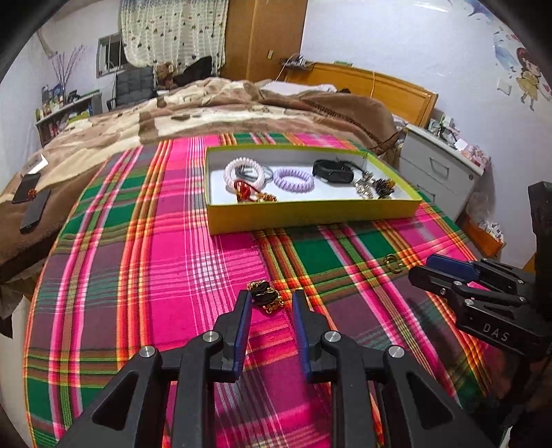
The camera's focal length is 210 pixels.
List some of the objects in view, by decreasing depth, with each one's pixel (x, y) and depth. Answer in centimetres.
- wooden headboard: [415, 103]; 86.8 cm
- white nightstand: [448, 178]; 64.3 cm
- black wristband: [336, 172]; 28.0 cm
- purple coil hair tie: [308, 184]; 26.4 cm
- white beaded bracelet: [258, 184]; 25.2 cm
- yellow box: [325, 205]; 20.2 cm
- gold ring: [389, 258]; 20.0 cm
- black gold hair tie: [263, 295]; 14.6 cm

